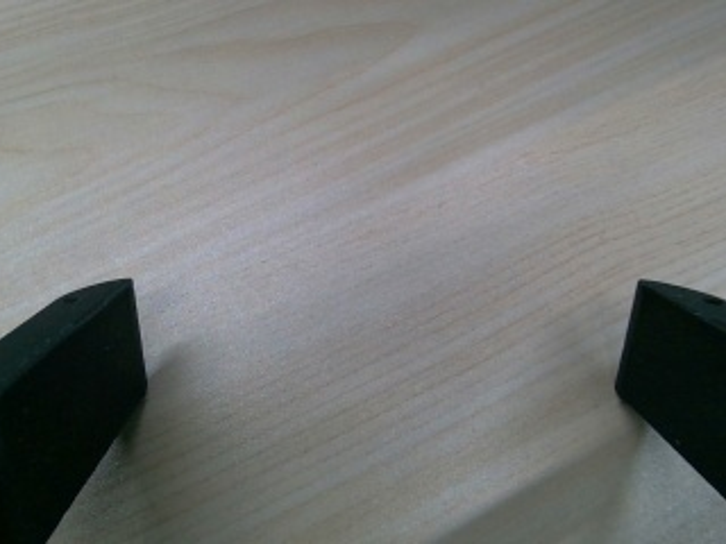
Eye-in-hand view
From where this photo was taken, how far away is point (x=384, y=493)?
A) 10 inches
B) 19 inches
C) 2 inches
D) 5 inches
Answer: D
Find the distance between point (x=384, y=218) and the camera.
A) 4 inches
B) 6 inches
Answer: B
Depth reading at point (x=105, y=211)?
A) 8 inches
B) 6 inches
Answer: B
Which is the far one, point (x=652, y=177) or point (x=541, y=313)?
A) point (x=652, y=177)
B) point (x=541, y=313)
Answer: A
